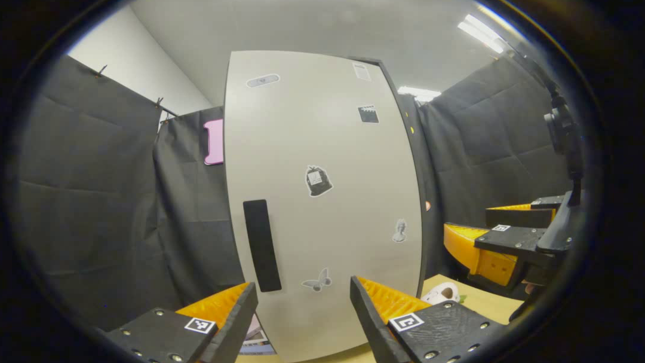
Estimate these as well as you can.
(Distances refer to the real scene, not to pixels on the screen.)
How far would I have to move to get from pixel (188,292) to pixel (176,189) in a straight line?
Around 70.0 cm
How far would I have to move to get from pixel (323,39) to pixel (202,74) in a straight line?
Around 168.7 cm
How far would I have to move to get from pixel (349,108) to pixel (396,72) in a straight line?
Around 256.6 cm
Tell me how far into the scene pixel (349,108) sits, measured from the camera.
Around 36.3 cm
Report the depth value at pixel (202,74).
Around 183.9 cm
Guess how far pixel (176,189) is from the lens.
Around 85.0 cm
